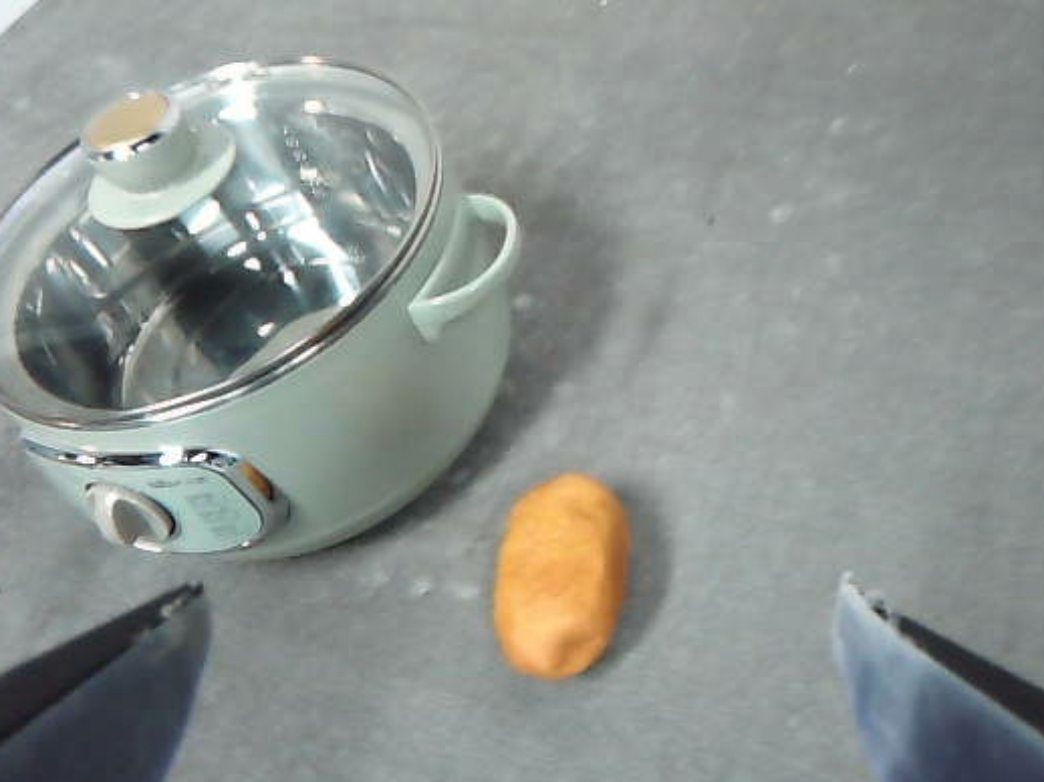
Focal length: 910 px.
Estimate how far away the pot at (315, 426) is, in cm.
41.1
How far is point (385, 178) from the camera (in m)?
0.472
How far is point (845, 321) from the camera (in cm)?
47.8
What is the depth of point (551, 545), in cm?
37.9
